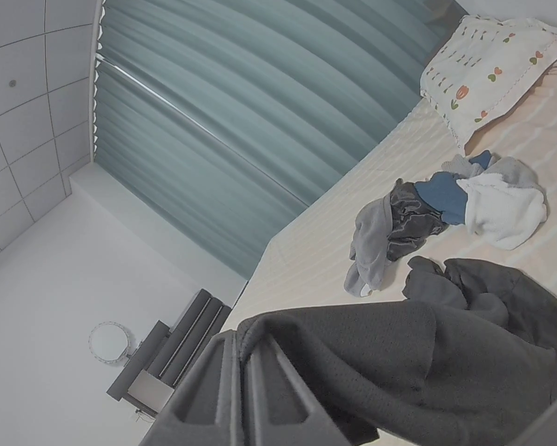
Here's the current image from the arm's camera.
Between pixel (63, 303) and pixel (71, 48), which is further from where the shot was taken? pixel (63, 303)
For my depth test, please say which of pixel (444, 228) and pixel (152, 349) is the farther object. pixel (152, 349)
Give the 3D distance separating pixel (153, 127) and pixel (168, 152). approx. 0.3 m
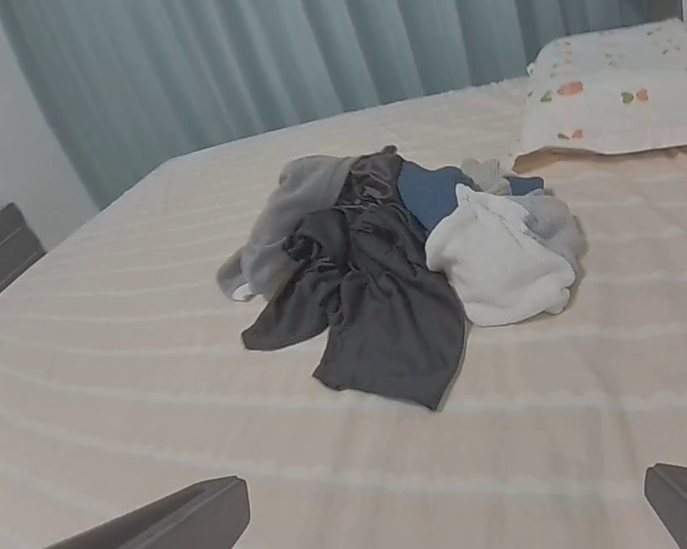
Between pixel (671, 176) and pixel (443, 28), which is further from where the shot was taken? pixel (443, 28)
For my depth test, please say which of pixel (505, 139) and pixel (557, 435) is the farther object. pixel (505, 139)
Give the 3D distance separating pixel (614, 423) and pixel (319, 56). approx. 1.7 m
